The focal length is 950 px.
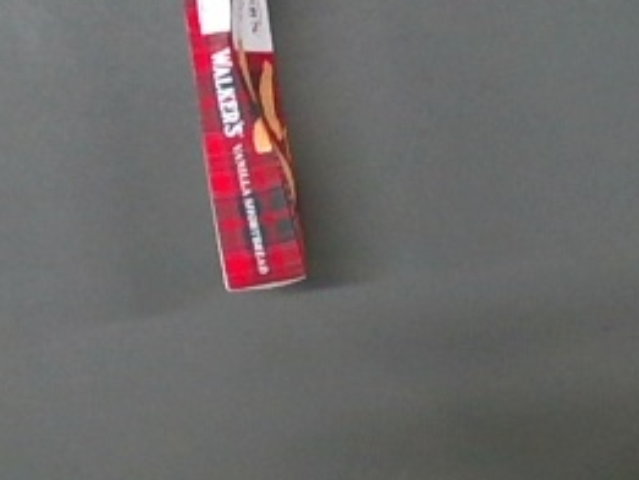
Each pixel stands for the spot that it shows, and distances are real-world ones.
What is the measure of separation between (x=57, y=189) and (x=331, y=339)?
0.19 meters

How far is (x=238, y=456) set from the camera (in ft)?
1.96

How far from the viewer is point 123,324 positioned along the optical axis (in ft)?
1.92

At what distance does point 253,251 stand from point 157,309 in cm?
11.8

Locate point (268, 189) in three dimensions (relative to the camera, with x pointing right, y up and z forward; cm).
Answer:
(-2.7, 2.6, 48.4)

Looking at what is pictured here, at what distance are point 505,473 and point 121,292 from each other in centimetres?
26.6

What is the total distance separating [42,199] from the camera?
57.3cm

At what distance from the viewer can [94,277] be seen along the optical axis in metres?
0.58

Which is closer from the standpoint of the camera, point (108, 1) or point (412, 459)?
point (108, 1)

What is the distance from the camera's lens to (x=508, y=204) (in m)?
0.58

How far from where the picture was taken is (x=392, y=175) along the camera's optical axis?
0.58 m

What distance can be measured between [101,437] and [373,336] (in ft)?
0.60

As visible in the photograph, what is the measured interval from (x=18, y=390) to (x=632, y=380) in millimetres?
383

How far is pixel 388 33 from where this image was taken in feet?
1.85

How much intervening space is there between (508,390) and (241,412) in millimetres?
166

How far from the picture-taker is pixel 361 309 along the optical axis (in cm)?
58.7

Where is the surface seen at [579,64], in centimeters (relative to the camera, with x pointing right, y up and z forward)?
(15.3, 10.4, 57.1)

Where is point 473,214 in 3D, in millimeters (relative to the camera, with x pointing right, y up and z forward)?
(93, 16, 581)

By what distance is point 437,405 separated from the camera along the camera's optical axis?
0.60 metres
